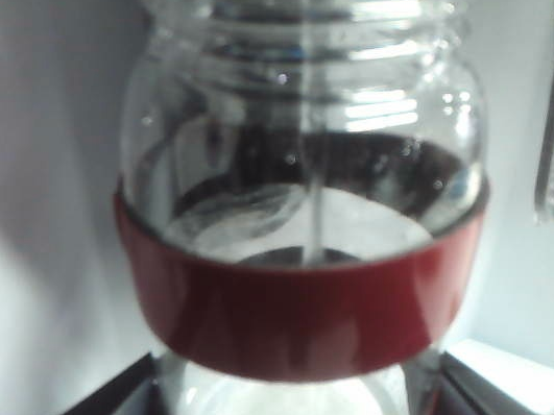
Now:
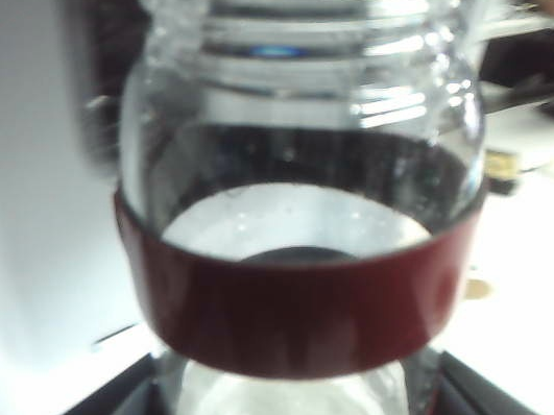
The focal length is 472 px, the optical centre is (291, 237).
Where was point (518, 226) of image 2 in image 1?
out of view
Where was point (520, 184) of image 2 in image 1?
out of view
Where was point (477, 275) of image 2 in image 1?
out of view
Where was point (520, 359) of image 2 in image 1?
out of view
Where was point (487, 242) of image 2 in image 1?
out of view
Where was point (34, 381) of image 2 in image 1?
out of view
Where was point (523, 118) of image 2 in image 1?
out of view
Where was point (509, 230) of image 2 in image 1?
out of view
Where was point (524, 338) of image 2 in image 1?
out of view
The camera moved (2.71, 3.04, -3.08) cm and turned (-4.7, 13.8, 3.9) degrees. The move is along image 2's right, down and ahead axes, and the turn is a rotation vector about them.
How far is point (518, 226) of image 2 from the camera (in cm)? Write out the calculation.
Same point in image 1: out of view, so can't triangulate
Depth ≈ 41.5 cm
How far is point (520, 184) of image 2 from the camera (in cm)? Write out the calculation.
Same point in image 1: out of view, so can't triangulate
Depth ≈ 47.4 cm
